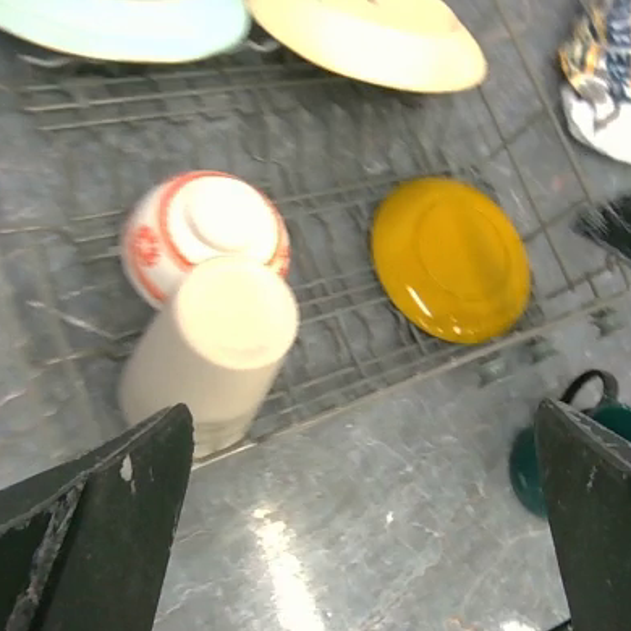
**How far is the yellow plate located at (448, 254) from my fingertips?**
The fingertips are 0.380 meters from the yellow plate located at (448, 254).

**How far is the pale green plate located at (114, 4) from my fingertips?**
The fingertips are 0.372 meters from the pale green plate located at (114, 4).

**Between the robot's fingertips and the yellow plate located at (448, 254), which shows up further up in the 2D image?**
The yellow plate located at (448, 254) is further up in the 2D image.

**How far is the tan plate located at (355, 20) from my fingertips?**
The fingertips are 0.391 meters from the tan plate located at (355, 20).

